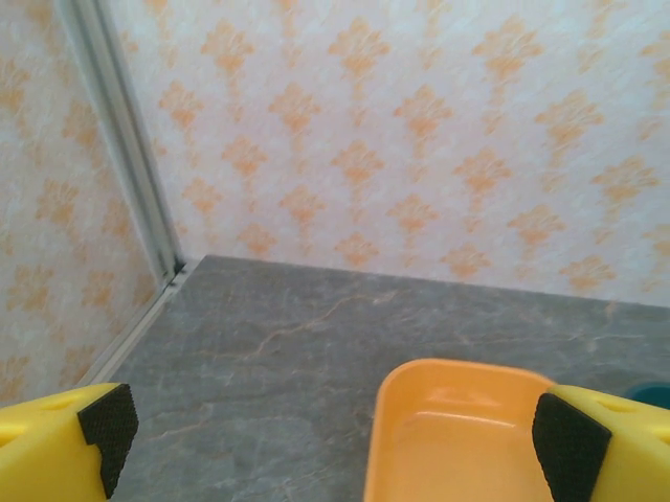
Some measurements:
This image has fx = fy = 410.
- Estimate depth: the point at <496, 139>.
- 17.1 inches
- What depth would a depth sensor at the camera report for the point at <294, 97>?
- 18.1 inches
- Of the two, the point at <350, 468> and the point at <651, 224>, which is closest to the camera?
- the point at <350, 468>
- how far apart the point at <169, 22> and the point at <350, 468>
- 19.1 inches
